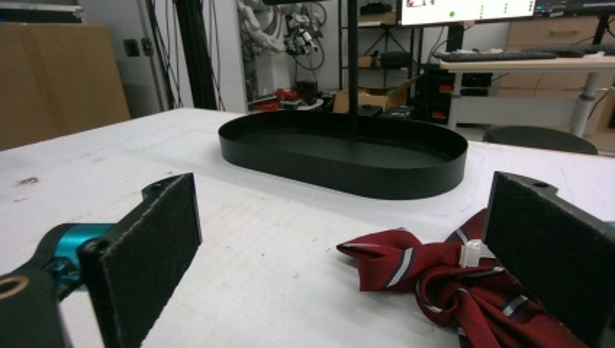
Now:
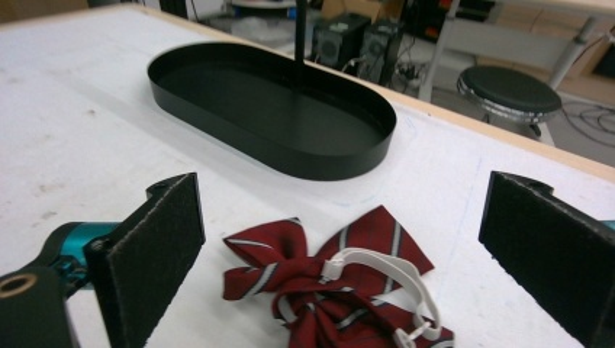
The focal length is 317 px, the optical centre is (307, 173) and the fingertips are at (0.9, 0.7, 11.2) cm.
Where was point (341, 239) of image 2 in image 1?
[460, 235]
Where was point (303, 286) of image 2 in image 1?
[450, 269]
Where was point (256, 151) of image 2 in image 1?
[334, 182]
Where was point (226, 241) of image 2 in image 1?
[342, 247]
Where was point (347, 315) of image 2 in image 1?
[507, 303]
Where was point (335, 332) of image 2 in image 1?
[506, 317]
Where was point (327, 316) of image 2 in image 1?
[486, 302]
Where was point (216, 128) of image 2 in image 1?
[290, 169]
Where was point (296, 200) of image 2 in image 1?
[393, 216]
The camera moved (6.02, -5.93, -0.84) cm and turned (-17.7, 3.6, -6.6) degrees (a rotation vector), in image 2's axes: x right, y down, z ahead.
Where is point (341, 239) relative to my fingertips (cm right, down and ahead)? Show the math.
In image 1: (460, 235)
Lens distortion: small
Without the rotation = (460, 235) rotated by (17.7, -3.6, 6.6) degrees = (431, 151)
Shift in x = 431 - 341 = 90 px
Pixels from centre = 431 - 307 = 124 px
Depth = (focal length × move right - pixels from centre × move ahead) / shift = (317 × 6.02 - 124 × (-0.84)) / 90 = (1908.34 - (-104.16)) / 90 = 2012.5 / 90 = 22.4 cm
Right of the camera = (x - centre x) × depth / focal length = (341 - 307) × 22.4 / 317 = 2.4 cm
Down from the camera = (y - centre y) × depth / focal length = (239 - 173) × 22.4 / 317 = 4.7 cm
From the fingertips = (right, down, depth) - fingertips = (2.4, 4.7, 22.4) - (0.9, 0.7, 11.2) = (1.5, 4.0, 11.2) cm
Between the fingers? no
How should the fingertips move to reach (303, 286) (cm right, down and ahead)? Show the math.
In image 1: (450, 269)
Lens distortion: small
Without the rotation = (450, 269) rotated by (17.7, -3.6, 6.6) degrees = (415, 181)
Shift in x = 415 - 303 = 112 px
Pixels from centre = 415 - 307 = 108 px
Depth = (focal length × move right - pixels from centre × move ahead) / shift = (317 × 6.02 - 108 × (-0.84)) / 112 = (1908.34 - (-90.72)) / 112 = 1999.06 / 112 = 17.8 cm
Right of the camera = (x - centre x) × depth / focal length = (303 - 307) × 17.8 / 317 = -0.2 cm
Down from the camera = (y - centre y) × depth / focal length = (286 - 173) × 17.8 / 317 = 6.3 cm
From the fingertips = (right, down, depth) - fingertips = (-0.2, 6.3, 17.8) - (0.9, 0.7, 11.2) = (-1.1, 5.6, 6.6) cm
Between the fingers? no
